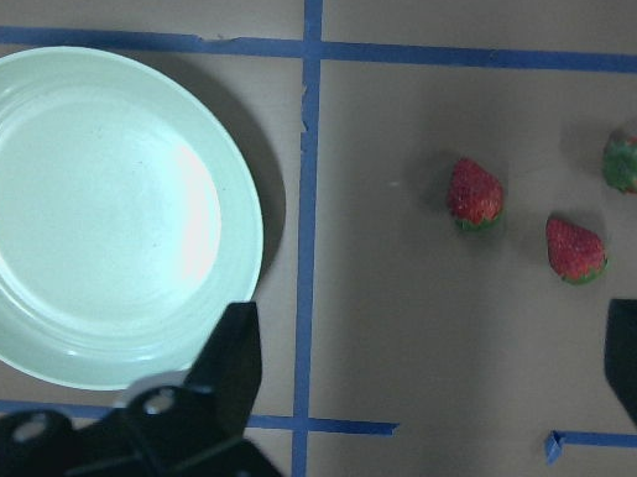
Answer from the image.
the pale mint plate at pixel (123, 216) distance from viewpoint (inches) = 13.1
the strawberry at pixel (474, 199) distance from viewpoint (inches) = 12.1
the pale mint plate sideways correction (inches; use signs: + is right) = -6.6
